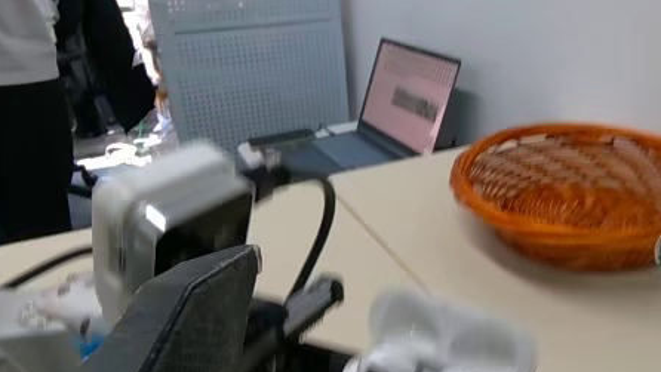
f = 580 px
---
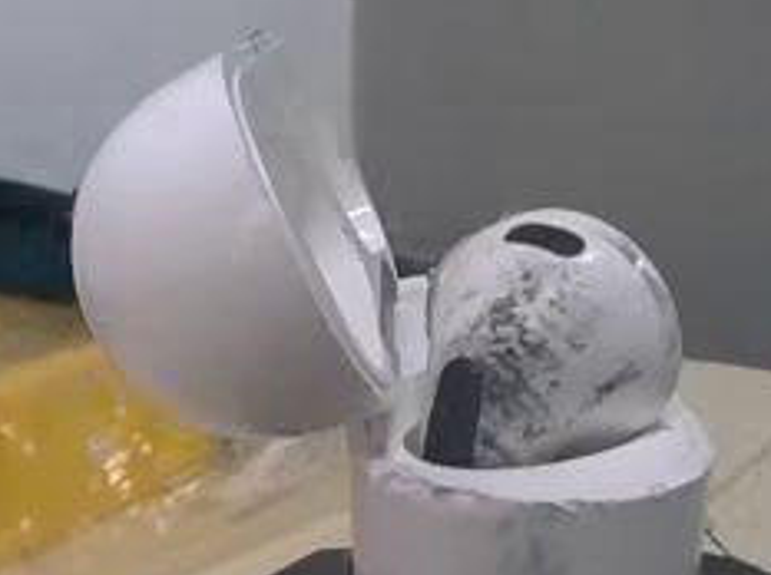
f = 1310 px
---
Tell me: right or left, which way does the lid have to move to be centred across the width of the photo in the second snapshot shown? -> right
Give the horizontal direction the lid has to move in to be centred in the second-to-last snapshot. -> left
